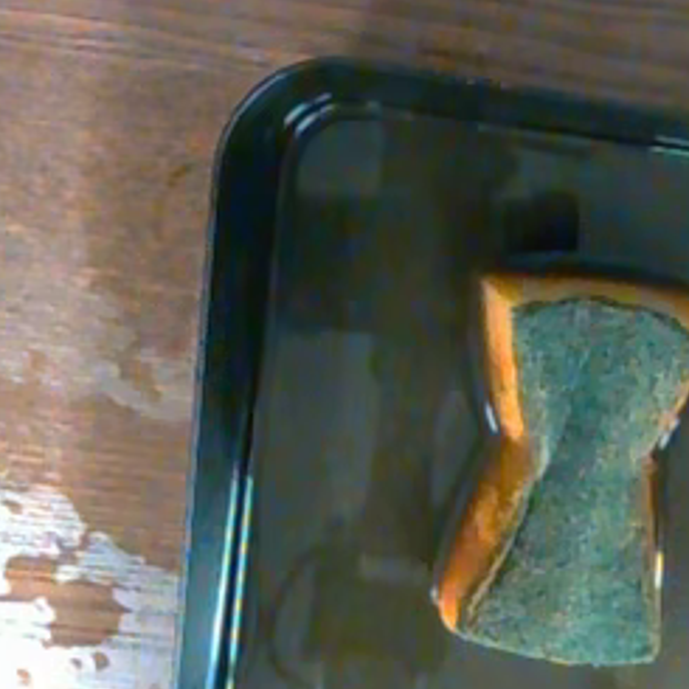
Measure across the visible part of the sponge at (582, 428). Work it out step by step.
Physical size ≈ 9.4 cm
Edges: (547, 660), (605, 279)
Apparent size = sqrt((605 - 547)^2 + (660 - 279)^2) = 385 px
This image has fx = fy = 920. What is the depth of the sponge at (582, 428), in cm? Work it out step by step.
Depth = focal length * physical size / apparent size = 920 * 9.4 / 385 = 22.5 cm
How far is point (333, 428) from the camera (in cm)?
24.1
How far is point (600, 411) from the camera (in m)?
0.21
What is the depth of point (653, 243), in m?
0.23
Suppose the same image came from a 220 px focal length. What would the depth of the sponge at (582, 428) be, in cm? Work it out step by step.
Depth = focal length * physical size / apparent size = 220 * 9.4 / 385 = 5.4 cm
